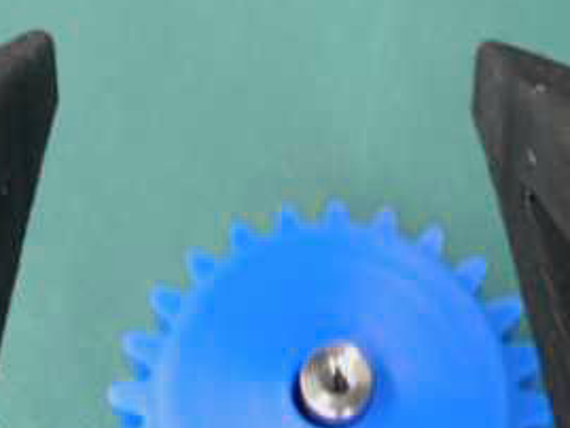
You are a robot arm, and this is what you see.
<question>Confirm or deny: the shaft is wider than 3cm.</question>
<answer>No</answer>
